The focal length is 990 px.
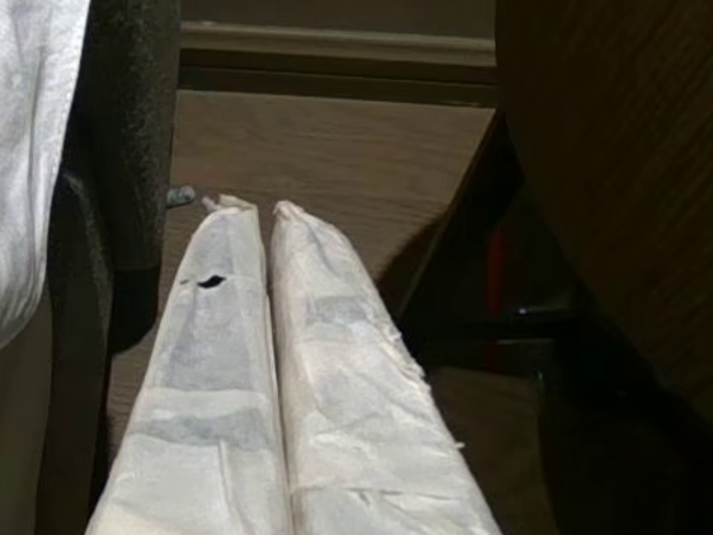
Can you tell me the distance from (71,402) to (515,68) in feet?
0.804

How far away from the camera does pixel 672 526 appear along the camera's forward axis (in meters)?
0.740

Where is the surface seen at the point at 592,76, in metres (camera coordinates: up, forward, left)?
(0.060, 0.332, -0.073)

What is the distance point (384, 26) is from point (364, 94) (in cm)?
7.1

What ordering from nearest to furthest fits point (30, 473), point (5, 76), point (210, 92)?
1. point (5, 76)
2. point (30, 473)
3. point (210, 92)

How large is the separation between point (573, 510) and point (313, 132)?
1.276 feet

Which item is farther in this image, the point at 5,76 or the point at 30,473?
the point at 30,473

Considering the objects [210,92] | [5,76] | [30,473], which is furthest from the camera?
[210,92]

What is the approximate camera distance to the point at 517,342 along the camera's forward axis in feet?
2.729

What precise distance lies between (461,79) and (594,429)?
1.067 ft

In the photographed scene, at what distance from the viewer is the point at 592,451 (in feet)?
2.609

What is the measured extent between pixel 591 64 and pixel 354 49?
570mm

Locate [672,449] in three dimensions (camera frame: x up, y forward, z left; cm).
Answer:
(-13.0, 75.4, -22.1)

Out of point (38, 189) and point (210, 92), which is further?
point (210, 92)

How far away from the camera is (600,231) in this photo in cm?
35.6

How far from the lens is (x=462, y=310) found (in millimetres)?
821

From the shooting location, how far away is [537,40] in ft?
1.213

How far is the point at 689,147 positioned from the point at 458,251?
0.398 m

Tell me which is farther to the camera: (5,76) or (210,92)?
(210,92)

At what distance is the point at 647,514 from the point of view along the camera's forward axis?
760mm

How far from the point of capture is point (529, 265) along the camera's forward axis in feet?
2.743

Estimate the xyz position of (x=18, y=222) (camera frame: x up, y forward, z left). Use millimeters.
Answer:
(10, 210, 74)

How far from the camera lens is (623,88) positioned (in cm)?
31.5
